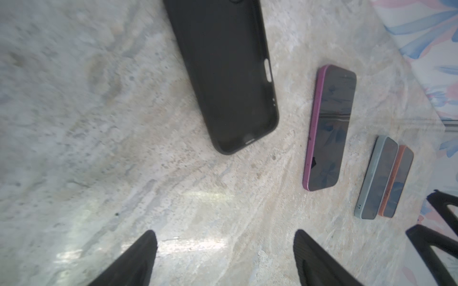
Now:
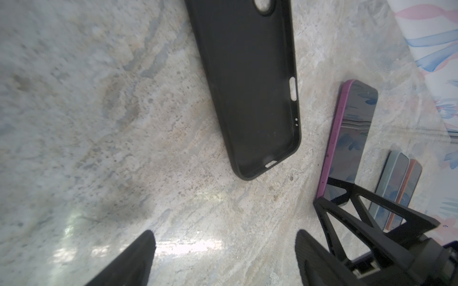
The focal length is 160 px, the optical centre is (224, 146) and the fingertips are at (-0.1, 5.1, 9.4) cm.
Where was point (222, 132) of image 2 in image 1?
[201, 110]
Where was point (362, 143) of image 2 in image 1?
[345, 126]
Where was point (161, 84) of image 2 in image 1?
[141, 63]
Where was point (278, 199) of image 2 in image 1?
[261, 177]
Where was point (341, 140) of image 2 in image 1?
[321, 121]
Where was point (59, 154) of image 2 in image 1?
[51, 123]
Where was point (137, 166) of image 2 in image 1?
[122, 138]
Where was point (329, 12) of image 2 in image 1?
[301, 0]
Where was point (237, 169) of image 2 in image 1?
[217, 145]
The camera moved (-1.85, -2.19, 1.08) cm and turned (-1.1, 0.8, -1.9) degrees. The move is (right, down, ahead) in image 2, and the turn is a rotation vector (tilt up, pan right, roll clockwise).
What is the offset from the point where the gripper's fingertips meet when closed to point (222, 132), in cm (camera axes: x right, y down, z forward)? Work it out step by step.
Match in image 1: (201, 110)
Lens distortion: small
Corrected for the turn = (201, 110) rotated by (1.1, -0.8, 1.9) degrees = (200, 106)
Shift in y = 106 − 132 = -26 px
Pixels from centre = 106 − 146 = -40 px
Depth = (focal length × move down − pixels from centre × move ahead) / shift = (160 × (-2.19) − (-40) × 1.08) / (-26) = (-350.4 − (-43.2)) / (-26) = -307.2 / (-26) = 11.8 cm
Right of the camera = (x − centre x) × depth / focal length = (222 − 224) × 11.8 / 160 = -0.1 cm
Down from the camera = (y − centre y) × depth / focal length = (132 − 146) × 11.8 / 160 = -1.0 cm
Offset = (right, down, depth) − fingertips = (-0.1, -1.0, 11.8) − (-0.1, 5.1, 9.4) = (0.0, -6.1, 2.4) cm
If I closed now, would that point be between the fingertips? no
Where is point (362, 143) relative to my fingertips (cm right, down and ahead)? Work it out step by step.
Match in image 1: (345, 126)
Lens distortion: small
Corrected for the turn = (345, 126) rotated by (1.1, -0.8, 1.9) degrees = (342, 127)
Shift in x = 342 − 362 = -20 px
Pixels from centre = 342 − 224 = 118 px
Depth = (focal length × move right − pixels from centre × move ahead) / shift = (160 × (-1.85) − 118 × 1.08) / (-20) = (-296 − 127.44) / (-20) = -423.44 / (-20) = 21.2 cm
Right of the camera = (x − centre x) × depth / focal length = (362 − 224) × 21.2 / 160 = 18.3 cm
Down from the camera = (y − centre y) × depth / focal length = (143 − 146) × 21.2 / 160 = -0.4 cm
Offset = (right, down, depth) − fingertips = (18.3, -0.4, 21.2) − (-0.1, 5.1, 9.4) = (18.4, -5.5, 11.8) cm
If I closed now, would that point be between the fingertips? no
